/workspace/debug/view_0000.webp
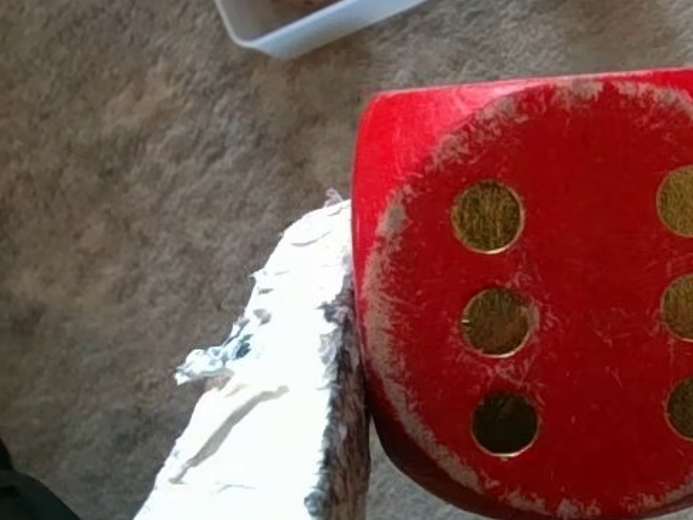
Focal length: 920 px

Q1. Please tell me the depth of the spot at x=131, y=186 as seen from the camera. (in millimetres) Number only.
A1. 620

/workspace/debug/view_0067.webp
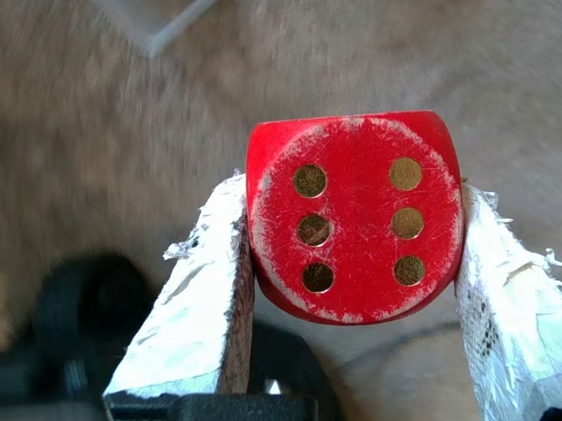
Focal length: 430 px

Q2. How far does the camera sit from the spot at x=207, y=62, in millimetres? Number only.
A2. 434

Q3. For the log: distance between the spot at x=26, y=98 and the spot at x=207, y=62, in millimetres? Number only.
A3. 204

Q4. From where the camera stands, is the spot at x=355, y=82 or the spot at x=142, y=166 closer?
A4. spot at x=355, y=82

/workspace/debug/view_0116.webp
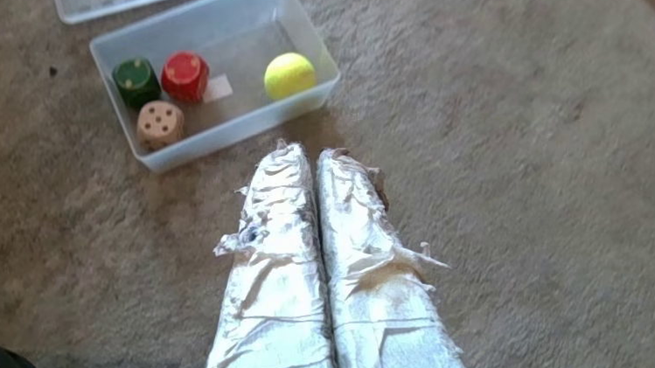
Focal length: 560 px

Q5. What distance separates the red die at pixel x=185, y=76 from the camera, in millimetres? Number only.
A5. 699

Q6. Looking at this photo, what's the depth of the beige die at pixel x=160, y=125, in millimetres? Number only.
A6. 672

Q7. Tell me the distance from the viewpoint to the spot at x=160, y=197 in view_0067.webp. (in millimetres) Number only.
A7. 517

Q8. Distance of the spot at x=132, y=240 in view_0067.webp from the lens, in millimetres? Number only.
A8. 553

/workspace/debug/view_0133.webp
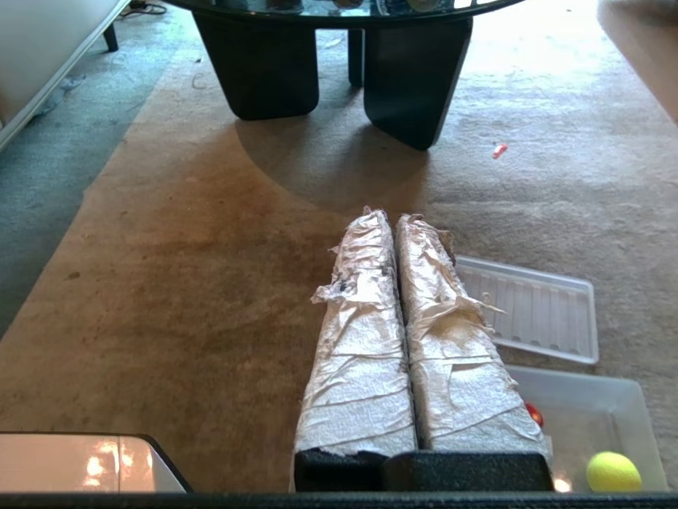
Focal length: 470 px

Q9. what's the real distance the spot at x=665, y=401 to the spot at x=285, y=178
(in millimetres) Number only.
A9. 887

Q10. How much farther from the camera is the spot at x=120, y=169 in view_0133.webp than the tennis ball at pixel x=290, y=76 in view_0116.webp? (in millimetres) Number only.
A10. 474

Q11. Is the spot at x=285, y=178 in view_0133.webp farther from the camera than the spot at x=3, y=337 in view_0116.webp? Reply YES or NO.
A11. YES

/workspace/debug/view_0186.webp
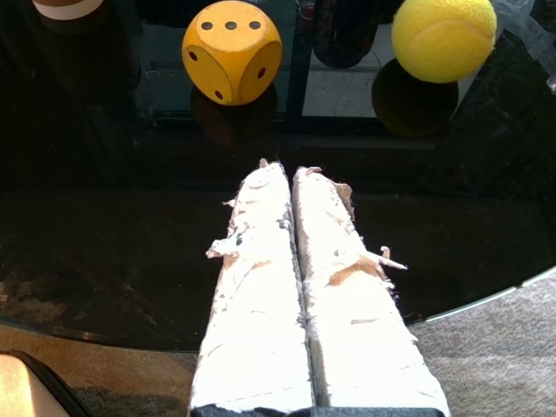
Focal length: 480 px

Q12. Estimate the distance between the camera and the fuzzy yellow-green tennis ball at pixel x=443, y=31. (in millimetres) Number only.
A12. 308

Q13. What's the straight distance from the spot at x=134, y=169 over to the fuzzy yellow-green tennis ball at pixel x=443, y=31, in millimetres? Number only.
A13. 217

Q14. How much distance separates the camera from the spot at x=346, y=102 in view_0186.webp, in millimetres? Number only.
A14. 339

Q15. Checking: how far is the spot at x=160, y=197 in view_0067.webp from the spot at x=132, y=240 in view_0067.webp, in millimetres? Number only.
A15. 77

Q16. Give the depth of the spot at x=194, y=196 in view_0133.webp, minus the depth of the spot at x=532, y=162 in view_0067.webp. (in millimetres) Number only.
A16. 670

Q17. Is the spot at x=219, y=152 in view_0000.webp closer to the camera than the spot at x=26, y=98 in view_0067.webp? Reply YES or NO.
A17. NO

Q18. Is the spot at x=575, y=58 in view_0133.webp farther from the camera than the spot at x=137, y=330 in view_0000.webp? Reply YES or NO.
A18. YES

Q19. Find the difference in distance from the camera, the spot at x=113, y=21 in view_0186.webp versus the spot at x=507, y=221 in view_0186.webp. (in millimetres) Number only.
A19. 58

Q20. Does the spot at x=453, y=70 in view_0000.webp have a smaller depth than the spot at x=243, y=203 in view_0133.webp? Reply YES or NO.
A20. YES

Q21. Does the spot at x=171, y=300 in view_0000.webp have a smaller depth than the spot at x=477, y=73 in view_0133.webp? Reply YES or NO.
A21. YES

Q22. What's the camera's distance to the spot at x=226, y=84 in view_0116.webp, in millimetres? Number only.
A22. 759

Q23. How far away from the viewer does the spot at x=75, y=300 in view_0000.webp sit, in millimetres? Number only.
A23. 621

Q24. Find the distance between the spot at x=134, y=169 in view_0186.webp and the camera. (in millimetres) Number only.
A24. 305

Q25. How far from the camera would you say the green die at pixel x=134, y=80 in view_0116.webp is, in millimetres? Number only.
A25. 685

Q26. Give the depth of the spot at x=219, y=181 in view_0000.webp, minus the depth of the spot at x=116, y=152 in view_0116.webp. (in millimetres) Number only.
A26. -99

